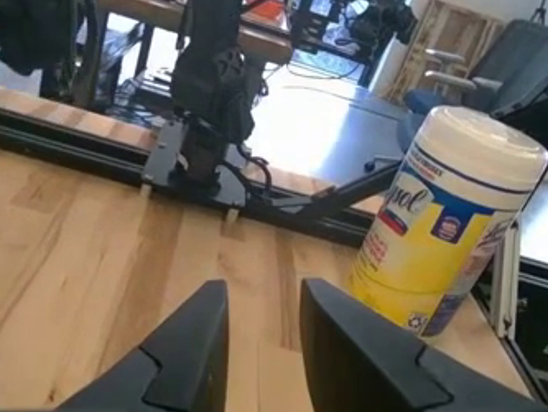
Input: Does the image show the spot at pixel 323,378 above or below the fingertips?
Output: below
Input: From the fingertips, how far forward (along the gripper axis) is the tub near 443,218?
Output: 32.3 cm
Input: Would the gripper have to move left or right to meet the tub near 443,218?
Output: right
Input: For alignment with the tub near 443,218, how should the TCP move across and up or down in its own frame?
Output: 17.7 cm to the right, 10.8 cm down
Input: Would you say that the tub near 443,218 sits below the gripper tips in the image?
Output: no
